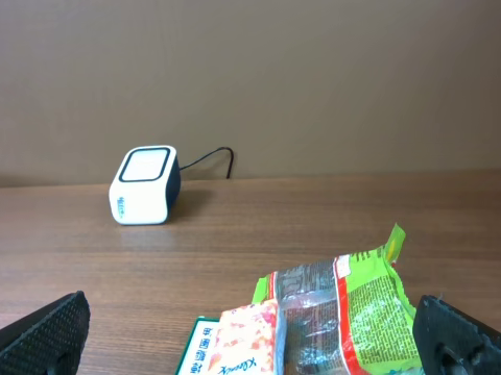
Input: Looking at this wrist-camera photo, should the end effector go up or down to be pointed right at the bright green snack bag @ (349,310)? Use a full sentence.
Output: To face the bright green snack bag @ (349,310) head-on, the arm should shift in its camera frame down.
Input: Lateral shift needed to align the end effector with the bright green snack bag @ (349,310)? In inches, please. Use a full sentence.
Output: The side-to-side move that centers the gripper on the bright green snack bag @ (349,310) is 2.9 inches right.
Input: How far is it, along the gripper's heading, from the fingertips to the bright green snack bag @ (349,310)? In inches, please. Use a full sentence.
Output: In the gripper's forward direction, the gap from the tips to the bright green snack bag @ (349,310) measures 4.9 inches.
